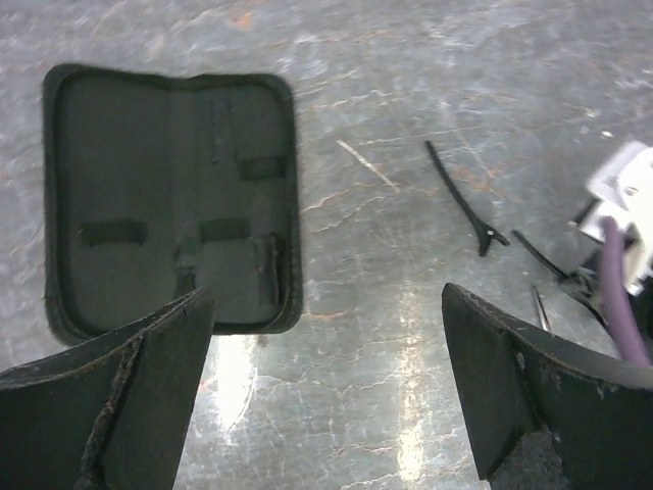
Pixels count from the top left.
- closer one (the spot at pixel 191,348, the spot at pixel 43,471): the spot at pixel 43,471
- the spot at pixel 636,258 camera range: 23.2 cm
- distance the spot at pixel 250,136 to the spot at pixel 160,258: 12.6 cm
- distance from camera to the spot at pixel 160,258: 32.3 cm
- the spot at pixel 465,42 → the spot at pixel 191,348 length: 36.7 cm
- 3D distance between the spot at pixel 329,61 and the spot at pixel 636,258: 27.7 cm
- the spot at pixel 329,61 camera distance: 35.3 cm
